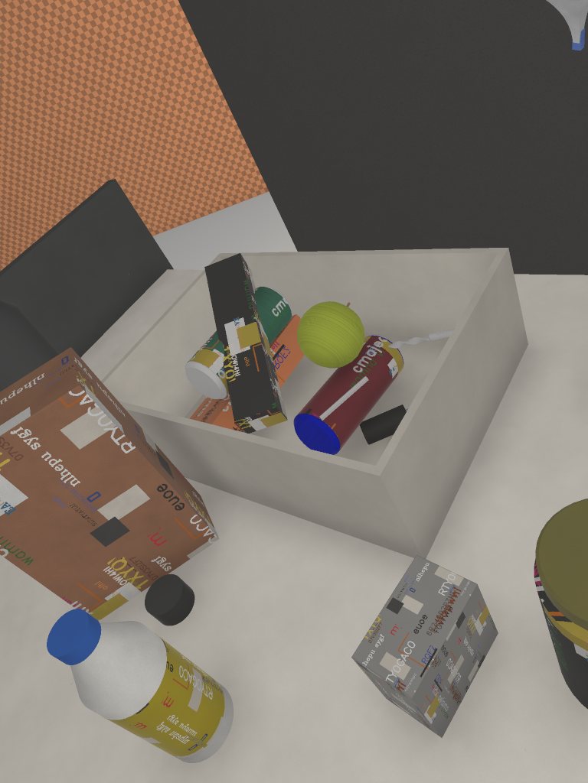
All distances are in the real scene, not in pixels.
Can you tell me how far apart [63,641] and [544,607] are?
280 millimetres

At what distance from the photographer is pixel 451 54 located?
882mm

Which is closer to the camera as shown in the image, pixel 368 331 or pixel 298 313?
pixel 368 331

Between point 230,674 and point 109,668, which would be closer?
point 109,668

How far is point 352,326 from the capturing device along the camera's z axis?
55.6 cm

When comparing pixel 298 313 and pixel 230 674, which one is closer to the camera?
pixel 230 674

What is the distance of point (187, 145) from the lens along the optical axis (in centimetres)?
307.8

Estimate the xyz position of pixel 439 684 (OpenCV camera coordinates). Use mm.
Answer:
(90, 183, 367)

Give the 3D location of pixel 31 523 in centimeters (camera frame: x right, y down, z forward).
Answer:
(-21.9, 11.0, 49.3)

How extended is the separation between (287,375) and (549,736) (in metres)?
0.414

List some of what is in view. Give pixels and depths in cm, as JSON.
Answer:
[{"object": "box", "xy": [89, 492], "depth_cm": 50.0}]

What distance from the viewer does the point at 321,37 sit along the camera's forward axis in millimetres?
972

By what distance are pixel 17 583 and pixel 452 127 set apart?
91.8 centimetres

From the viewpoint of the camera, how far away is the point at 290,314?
2.159 feet

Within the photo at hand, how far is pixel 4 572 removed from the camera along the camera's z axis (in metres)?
0.689

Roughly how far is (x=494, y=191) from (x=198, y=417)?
0.684 m

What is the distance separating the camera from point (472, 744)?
0.381m

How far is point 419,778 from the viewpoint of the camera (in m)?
0.380
